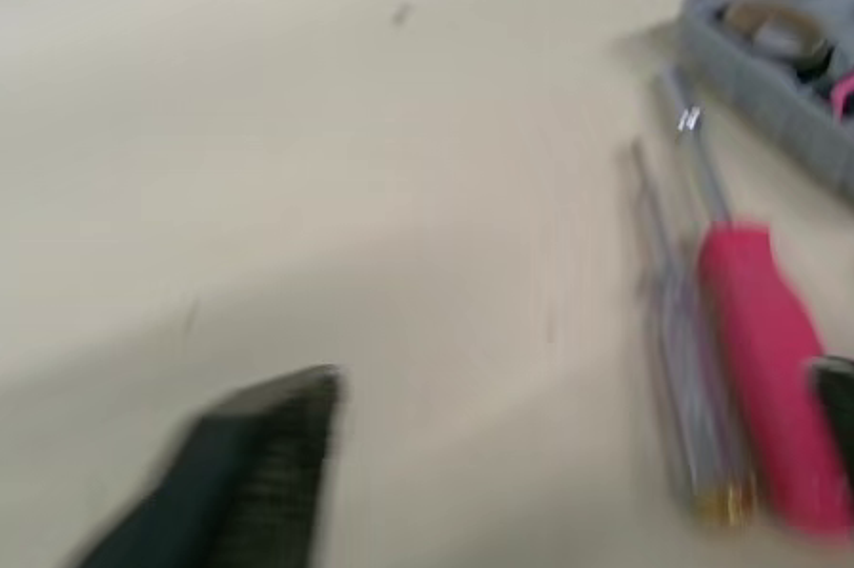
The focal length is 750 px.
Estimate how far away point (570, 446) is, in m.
0.165
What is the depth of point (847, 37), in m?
0.258
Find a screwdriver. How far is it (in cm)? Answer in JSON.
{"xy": [763, 323], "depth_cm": 17.6}
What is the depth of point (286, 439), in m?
0.081
